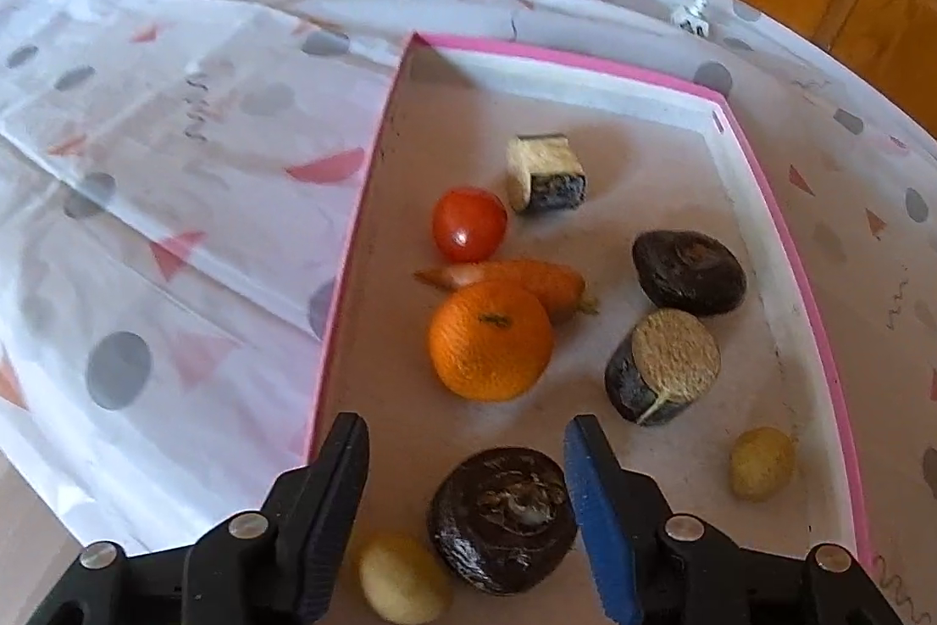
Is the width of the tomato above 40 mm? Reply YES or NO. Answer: NO
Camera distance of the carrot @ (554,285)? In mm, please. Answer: around 184 mm
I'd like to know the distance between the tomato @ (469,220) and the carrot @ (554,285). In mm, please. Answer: around 40 mm
